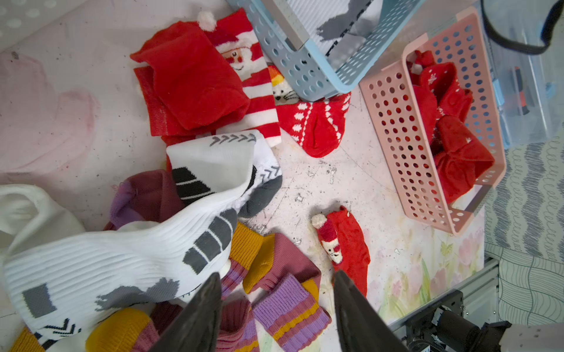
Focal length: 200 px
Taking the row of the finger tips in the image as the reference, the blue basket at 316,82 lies above it.
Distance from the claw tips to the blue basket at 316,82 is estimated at 0.20 meters.
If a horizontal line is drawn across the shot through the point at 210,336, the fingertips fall above it.
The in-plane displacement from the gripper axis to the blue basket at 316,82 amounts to 0.04 meters to the right and 0.07 meters up.
